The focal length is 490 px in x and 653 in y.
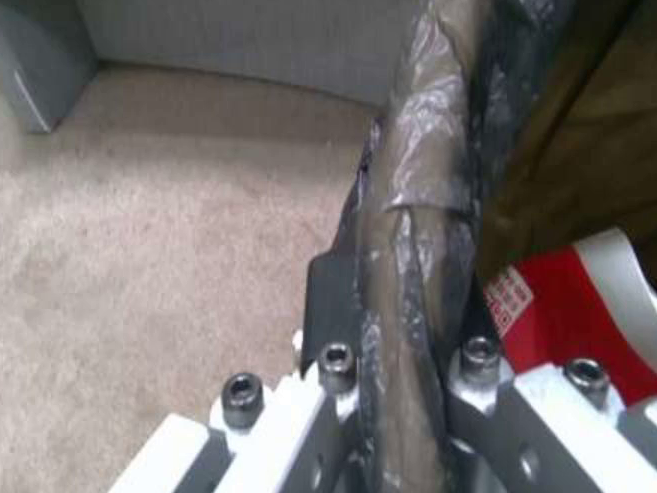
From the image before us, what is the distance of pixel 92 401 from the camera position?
1.593ft

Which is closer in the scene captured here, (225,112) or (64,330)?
(64,330)

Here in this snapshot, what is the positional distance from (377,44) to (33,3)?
0.488 m

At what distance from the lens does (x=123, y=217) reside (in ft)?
2.034

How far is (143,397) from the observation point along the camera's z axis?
48.0cm

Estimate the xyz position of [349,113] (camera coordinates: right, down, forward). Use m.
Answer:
(0.030, -0.139, 0.677)

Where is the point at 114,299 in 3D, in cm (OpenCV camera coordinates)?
(-23.9, 4.4, 55.2)

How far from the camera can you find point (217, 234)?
58.2 centimetres

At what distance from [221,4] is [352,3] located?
202 millimetres

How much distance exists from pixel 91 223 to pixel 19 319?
11.7cm

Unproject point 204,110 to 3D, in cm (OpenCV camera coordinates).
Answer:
(-18.2, -15.1, 72.0)

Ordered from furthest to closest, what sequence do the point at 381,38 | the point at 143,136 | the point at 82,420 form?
the point at 143,136
the point at 381,38
the point at 82,420

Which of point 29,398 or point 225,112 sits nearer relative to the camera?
point 29,398

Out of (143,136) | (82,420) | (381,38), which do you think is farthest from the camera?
(143,136)

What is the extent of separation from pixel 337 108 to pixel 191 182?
0.700ft

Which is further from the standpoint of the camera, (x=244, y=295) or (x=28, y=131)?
(x=28, y=131)

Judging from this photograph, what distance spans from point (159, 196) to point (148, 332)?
0.536ft

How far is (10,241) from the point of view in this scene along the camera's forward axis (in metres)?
0.628

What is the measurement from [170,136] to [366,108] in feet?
0.917

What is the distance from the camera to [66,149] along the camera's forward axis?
715 mm

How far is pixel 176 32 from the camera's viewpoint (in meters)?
0.738

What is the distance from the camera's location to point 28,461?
463 millimetres

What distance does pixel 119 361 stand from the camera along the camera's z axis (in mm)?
507
